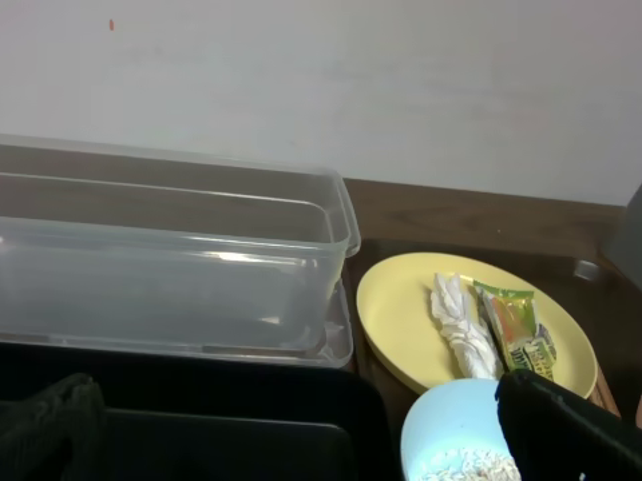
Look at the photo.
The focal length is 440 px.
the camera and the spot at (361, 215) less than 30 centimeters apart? no
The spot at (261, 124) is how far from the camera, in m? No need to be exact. 0.57 meters.
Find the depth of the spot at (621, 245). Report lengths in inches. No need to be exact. Estimated at 20 inches.
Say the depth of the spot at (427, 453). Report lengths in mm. Close to 255 millimeters.
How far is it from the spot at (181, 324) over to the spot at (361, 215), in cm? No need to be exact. Just about 29 centimeters.
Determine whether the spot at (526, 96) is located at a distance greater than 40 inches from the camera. no
